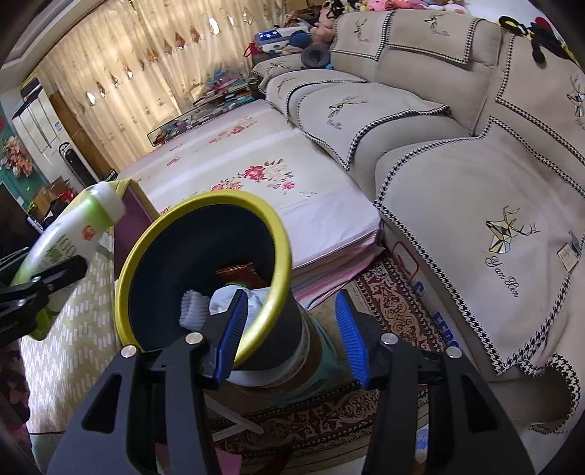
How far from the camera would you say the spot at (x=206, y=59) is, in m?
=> Close to 1.849 metres.
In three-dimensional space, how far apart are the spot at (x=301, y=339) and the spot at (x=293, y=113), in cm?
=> ~124.0 centimetres
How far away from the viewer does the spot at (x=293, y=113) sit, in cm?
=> The depth is 121.3 centimetres.
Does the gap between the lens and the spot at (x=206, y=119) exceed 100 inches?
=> No
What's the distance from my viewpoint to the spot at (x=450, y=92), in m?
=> It's 0.672 metres away.
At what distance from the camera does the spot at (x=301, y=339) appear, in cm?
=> Around 40.0 centimetres.
